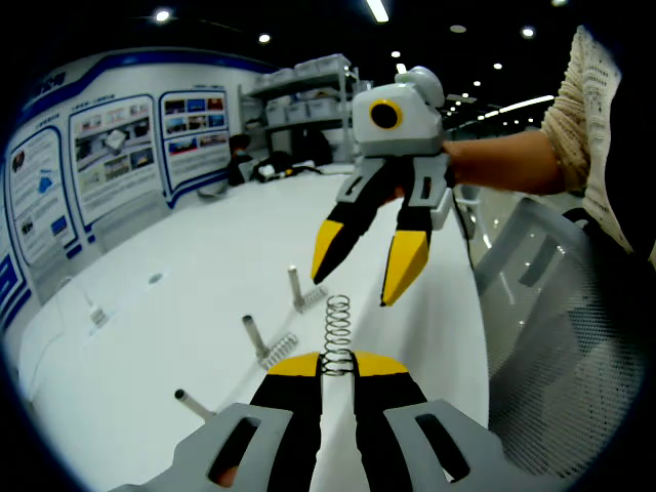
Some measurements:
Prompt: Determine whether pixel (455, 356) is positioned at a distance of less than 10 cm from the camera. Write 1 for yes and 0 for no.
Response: 0

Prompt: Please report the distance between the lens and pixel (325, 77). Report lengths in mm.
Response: It's 1894 mm away.

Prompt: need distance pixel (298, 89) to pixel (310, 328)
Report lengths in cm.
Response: Close to 310.8 cm.

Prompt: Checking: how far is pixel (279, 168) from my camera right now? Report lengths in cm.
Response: The camera is 126.0 cm from pixel (279, 168).

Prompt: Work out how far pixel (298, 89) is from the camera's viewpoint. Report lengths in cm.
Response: Somewhere near 233.0 cm.

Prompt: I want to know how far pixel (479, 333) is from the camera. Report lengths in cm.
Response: Somewhere near 20.6 cm.

